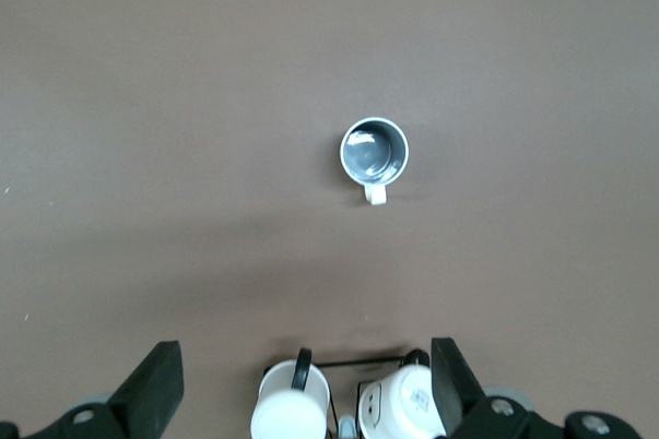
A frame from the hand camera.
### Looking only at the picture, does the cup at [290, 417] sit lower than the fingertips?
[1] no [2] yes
[2]

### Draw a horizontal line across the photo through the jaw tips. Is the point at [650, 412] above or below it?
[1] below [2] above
[1]

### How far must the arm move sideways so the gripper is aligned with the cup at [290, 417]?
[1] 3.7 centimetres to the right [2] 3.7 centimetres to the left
[2]

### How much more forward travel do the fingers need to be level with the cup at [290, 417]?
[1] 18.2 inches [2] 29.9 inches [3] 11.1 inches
[3]

